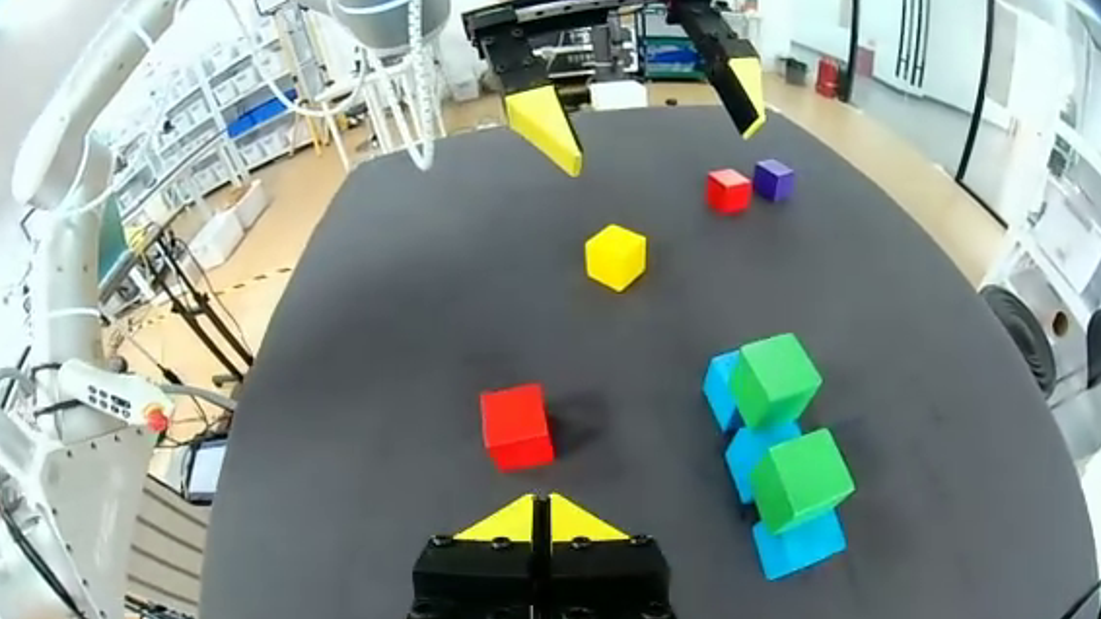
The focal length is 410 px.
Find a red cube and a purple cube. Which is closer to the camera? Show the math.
Red cube: pixel (516, 425), depth ≈ 19.0 cm
Purple cube: pixel (773, 180), depth ≈ 32.8 cm
Comparison: 19.0 < 32.8
Closer to the camera: red cube
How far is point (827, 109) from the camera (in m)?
2.675
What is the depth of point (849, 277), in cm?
26.9
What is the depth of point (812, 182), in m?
0.366
